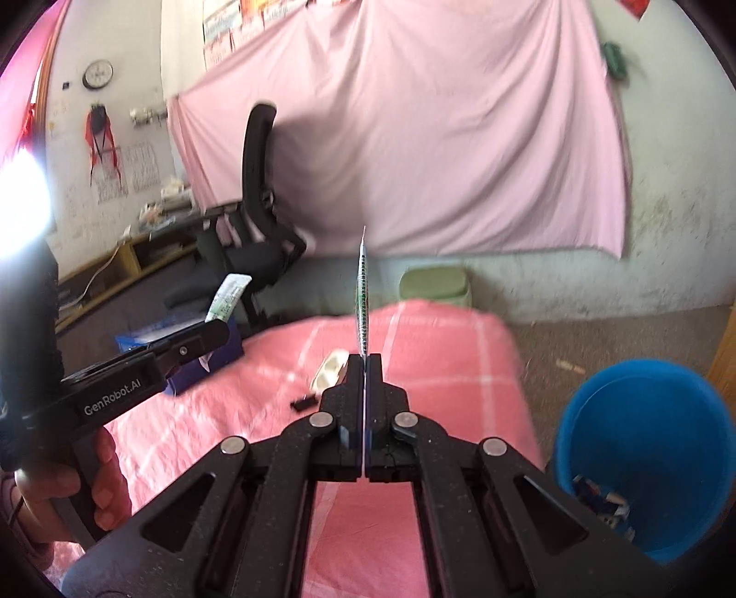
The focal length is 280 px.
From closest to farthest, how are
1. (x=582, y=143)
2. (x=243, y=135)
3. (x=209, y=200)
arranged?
(x=582, y=143)
(x=243, y=135)
(x=209, y=200)

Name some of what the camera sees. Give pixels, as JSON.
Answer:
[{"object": "blown-out white glare", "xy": [21, 207]}]

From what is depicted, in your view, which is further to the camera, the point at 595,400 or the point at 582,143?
the point at 582,143

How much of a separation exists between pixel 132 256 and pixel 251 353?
876 millimetres

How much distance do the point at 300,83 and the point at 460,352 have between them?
1092mm

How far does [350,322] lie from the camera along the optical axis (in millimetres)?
371

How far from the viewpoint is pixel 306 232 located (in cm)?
113.1

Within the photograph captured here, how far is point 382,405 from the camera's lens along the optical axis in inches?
3.34

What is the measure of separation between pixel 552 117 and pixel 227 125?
4.219 feet

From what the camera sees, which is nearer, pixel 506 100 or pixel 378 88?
pixel 506 100

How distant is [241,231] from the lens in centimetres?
117.1

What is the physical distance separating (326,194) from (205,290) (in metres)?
0.57

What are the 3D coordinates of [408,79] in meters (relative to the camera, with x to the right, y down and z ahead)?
(0.156, -0.727, 0.754)

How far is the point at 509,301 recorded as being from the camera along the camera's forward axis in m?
1.03

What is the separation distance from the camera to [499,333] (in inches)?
12.11

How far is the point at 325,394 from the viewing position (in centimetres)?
9.4

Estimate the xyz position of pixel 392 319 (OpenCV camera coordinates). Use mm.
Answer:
(37, 33, 349)

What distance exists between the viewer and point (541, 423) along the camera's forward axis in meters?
0.63
